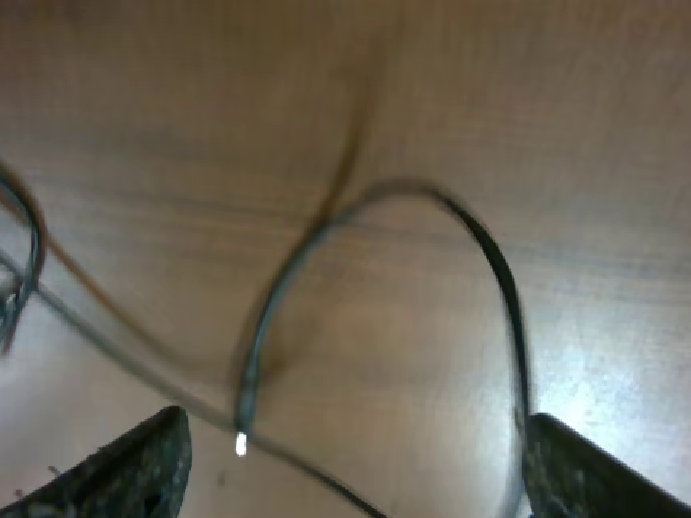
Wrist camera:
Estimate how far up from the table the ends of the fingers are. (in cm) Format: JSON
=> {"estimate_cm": 11.0}
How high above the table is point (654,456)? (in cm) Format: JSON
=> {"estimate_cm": 0.0}
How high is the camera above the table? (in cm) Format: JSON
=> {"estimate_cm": 18.5}
